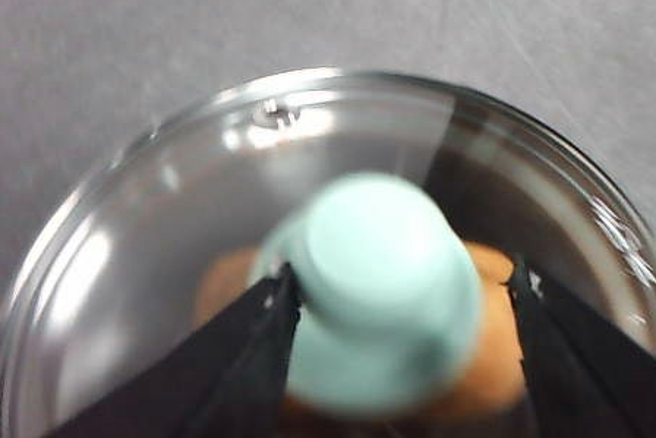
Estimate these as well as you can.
[request] Compared with the jaws, is the lid seen at 100,298 on the left or the right?
[reply] left
[request] Along the tool's pointing axis, how far past the tip is the lid seen at 100,298? No need to be exact. Don't use digits.
[reply] thirty-eight millimetres
